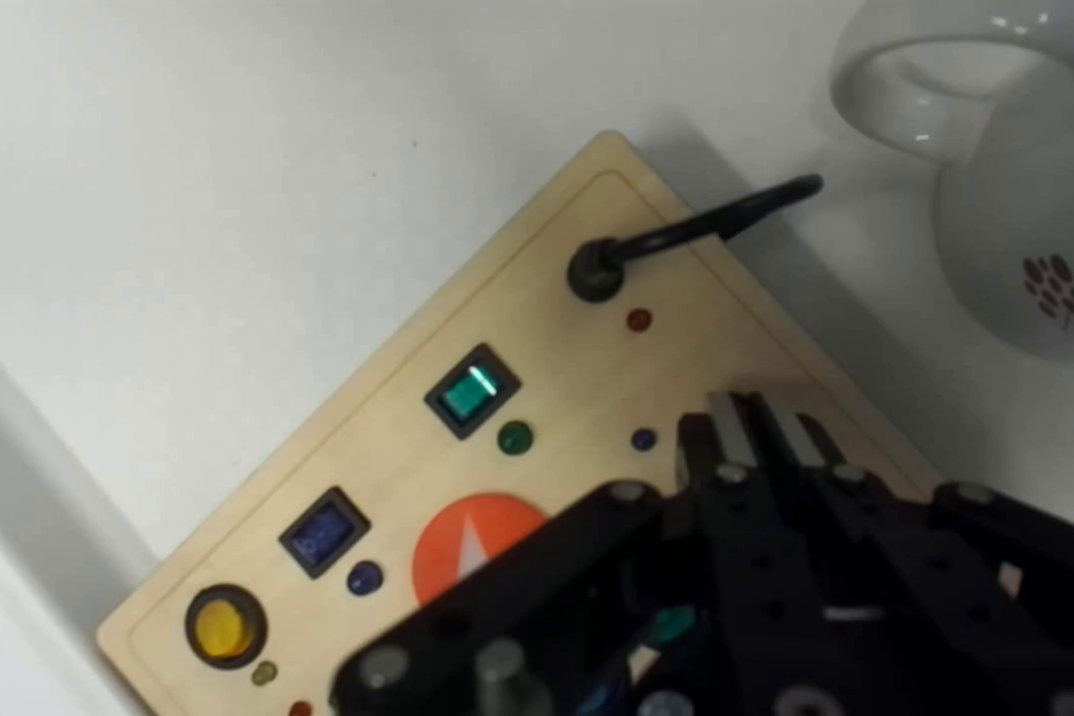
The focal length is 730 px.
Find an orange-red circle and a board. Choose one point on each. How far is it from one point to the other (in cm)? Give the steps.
Orange-red circle: at (443, 546), depth ≈ 18.5 cm
Board: at (539, 349), depth ≈ 17.9 cm
Difference in the image plane ≈ 5.6 cm
Depth difference = 18.5 − 17.9 = 0.6 cm
Distance = √(difference in the image plane² + depth difference²) = √(5.6² + 0.6²) = 5.6 cm
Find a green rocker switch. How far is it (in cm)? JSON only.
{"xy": [471, 390], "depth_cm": 18.1}
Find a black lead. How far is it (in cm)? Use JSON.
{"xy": [712, 222], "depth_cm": 16.4}
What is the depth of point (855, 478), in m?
0.128
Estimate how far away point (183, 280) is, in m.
0.220
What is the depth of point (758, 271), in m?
0.199
